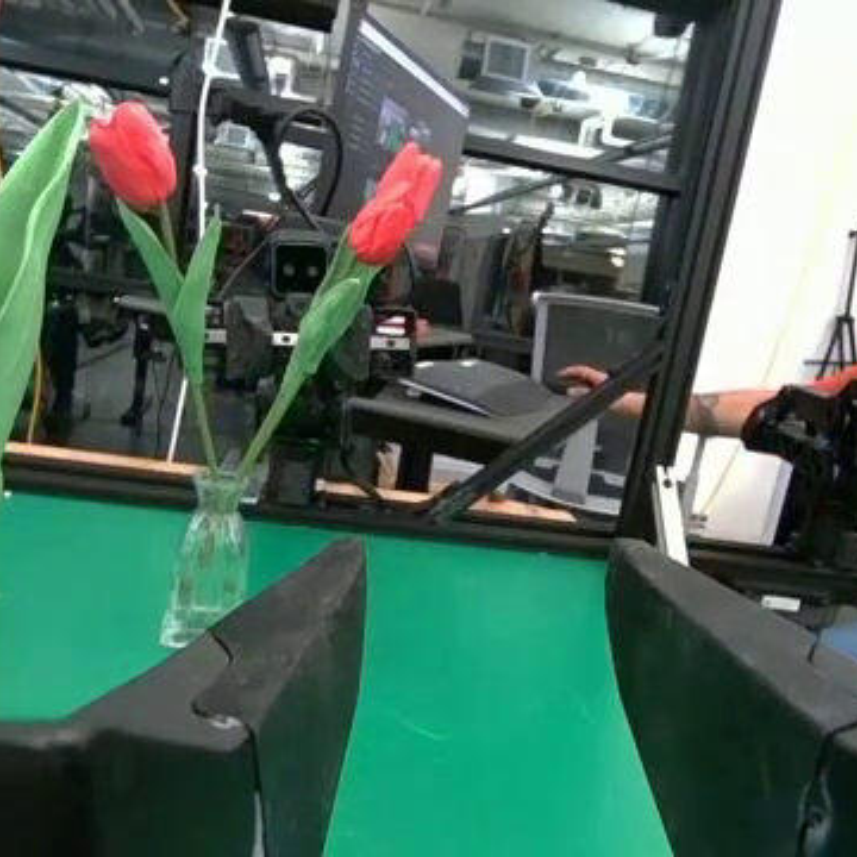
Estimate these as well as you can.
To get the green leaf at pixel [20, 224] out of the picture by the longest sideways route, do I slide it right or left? right
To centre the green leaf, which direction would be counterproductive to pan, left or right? right
